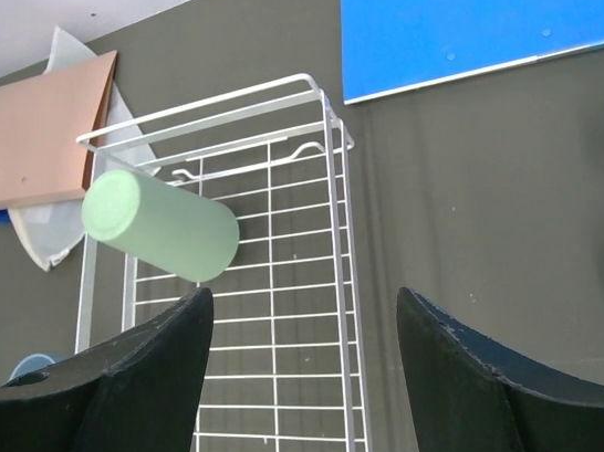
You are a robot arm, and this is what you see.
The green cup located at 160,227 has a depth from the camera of thirty-four centimetres.
